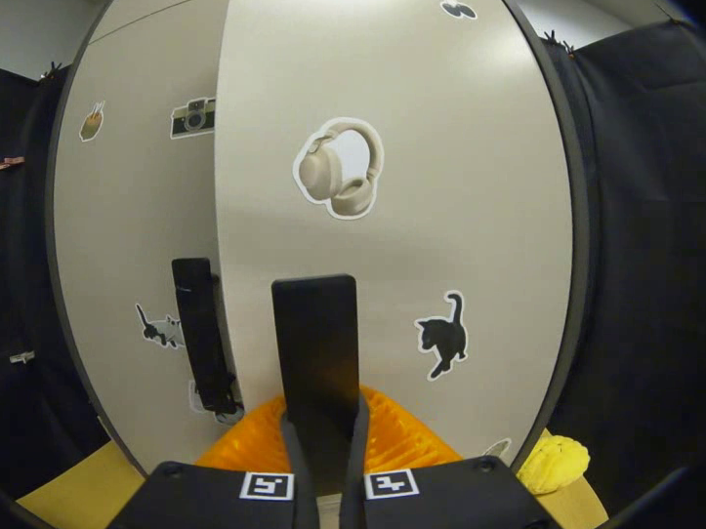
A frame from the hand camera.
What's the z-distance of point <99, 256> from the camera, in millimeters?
221 mm.
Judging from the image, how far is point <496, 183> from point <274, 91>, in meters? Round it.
0.12 m.
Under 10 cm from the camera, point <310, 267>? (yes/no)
No.
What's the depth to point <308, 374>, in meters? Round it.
0.10 m.
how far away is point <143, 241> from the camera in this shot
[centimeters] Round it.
23 cm.
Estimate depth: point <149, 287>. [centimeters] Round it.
23 cm.
